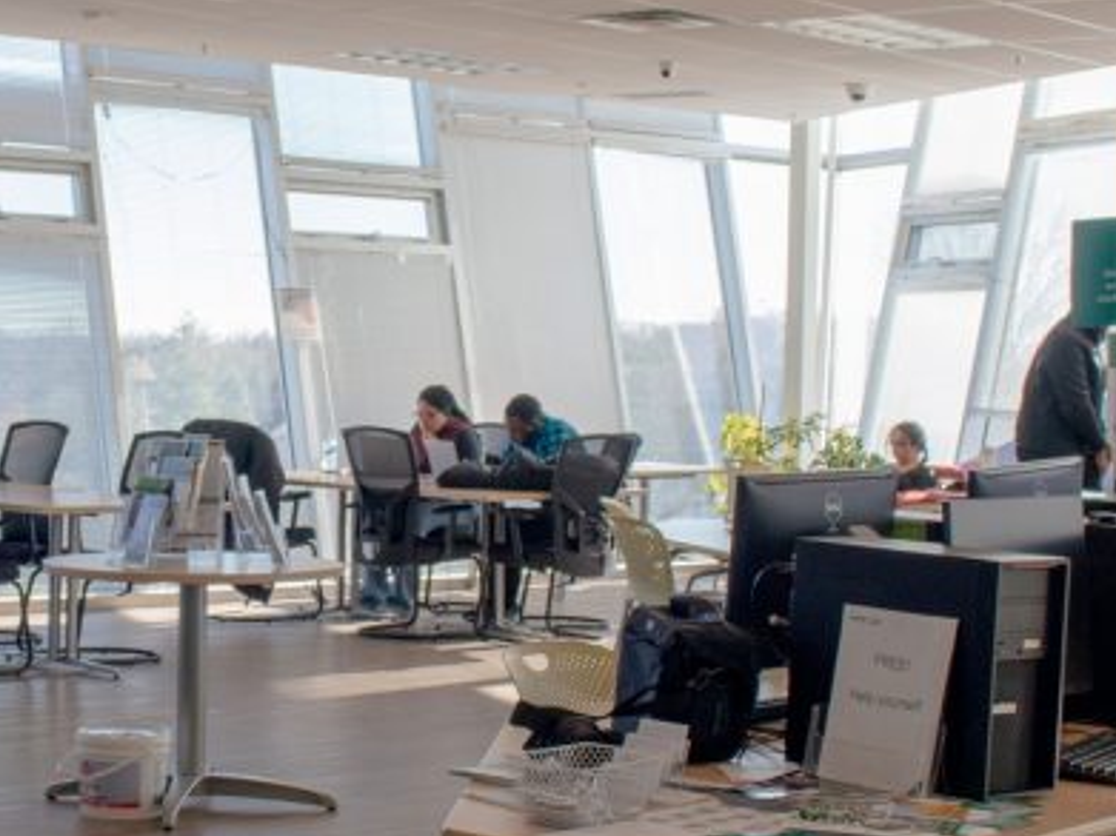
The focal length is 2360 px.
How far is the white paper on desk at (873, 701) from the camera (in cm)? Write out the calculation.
Endpoints: (899, 610), (870, 791)
Real size ≈ 30.5 cm
Size in pixels = √((899 - 870)² + (791 - 610)²) = 183 px
Distance from the camera = focal length × real size / size in pixels = 2360 × 30.5 / 183 = 393.3 cm
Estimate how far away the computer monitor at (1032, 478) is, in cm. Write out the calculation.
Endpoints: (965, 481), (1085, 477)
Real size ≈ 24.9 cm
Size in pixels = √((1085 - 965)² + (481 - 477)²) = 120 px
Distance from the camera = focal length × real size / size in pixels = 2360 × 24.9 / 120 = 489.7 cm
